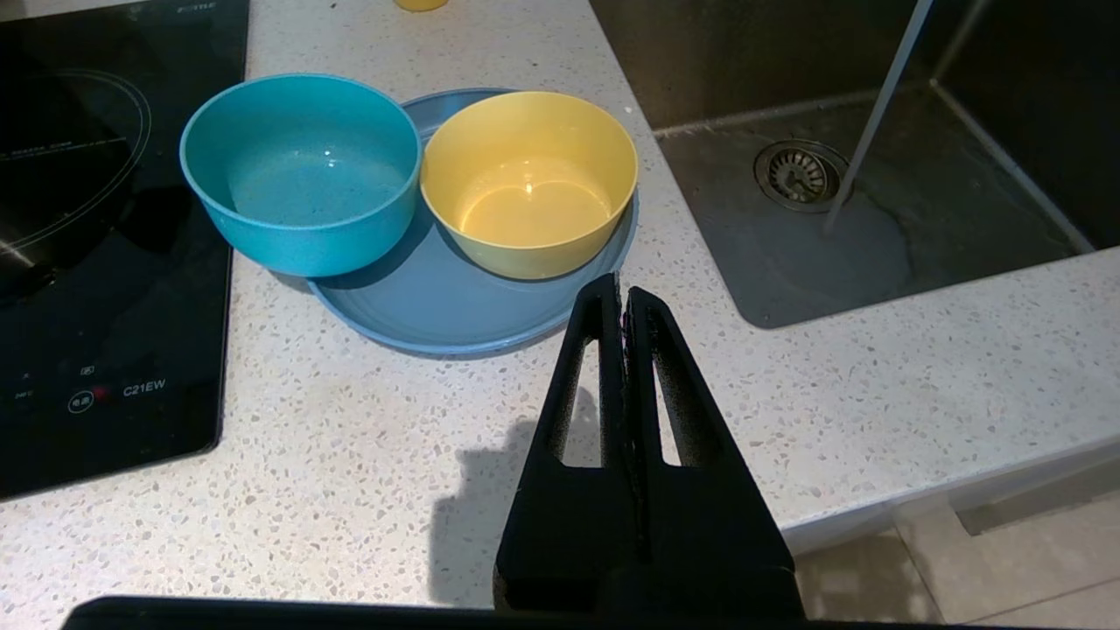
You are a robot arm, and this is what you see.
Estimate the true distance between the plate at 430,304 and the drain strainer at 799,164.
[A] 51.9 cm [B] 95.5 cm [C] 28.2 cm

A

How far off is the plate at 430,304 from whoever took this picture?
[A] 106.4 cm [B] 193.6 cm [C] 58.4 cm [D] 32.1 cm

D

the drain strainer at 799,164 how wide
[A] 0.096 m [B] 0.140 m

A

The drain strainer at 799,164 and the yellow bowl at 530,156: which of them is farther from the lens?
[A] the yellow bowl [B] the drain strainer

B

